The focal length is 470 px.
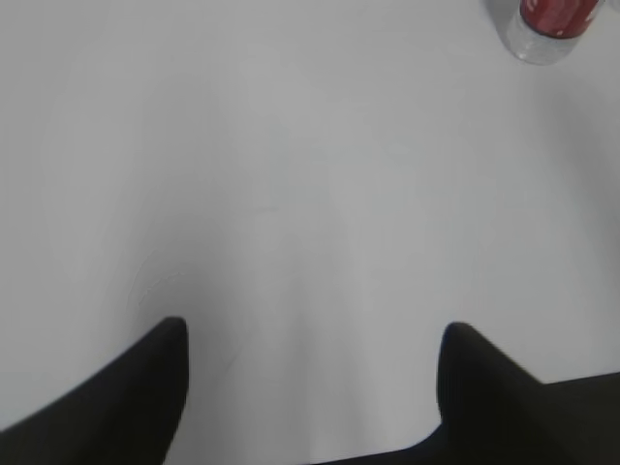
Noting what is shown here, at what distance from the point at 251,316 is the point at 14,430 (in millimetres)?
276

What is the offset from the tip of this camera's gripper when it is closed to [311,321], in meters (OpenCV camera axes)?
(-0.003, 0.041, 0.222)

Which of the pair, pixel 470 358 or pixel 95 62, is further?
pixel 95 62

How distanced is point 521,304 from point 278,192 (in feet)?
0.651

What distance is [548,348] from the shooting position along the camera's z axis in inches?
12.57

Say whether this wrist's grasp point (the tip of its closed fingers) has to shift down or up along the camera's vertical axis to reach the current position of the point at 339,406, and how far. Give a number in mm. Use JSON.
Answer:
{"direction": "down", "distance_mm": 91}

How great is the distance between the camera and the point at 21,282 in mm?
353

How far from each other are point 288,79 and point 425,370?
0.272m

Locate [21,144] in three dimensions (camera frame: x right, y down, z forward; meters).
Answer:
(-0.242, -0.062, 0.399)

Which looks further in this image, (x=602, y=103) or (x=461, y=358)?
(x=602, y=103)

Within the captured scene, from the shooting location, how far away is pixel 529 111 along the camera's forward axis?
40.6 centimetres

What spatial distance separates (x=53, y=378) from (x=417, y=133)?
1.079ft

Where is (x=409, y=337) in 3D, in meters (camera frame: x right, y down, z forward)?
(0.067, 0.083, 0.332)

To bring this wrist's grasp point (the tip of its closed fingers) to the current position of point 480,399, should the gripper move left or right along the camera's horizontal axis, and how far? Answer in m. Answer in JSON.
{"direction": "right", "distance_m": 0.031}

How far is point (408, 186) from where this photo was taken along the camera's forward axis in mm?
382

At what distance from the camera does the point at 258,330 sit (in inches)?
13.39

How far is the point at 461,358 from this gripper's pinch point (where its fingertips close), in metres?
0.034

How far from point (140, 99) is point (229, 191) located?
0.410 ft

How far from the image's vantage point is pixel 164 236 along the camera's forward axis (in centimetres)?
37.2

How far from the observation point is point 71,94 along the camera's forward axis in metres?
0.423

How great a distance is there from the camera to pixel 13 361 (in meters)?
0.328

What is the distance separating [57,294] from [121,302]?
4.8 centimetres

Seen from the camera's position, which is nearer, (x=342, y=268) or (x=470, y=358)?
(x=470, y=358)

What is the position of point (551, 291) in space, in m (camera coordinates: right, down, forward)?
(0.168, 0.051, 0.338)

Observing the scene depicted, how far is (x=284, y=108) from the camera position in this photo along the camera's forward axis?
41.9 cm
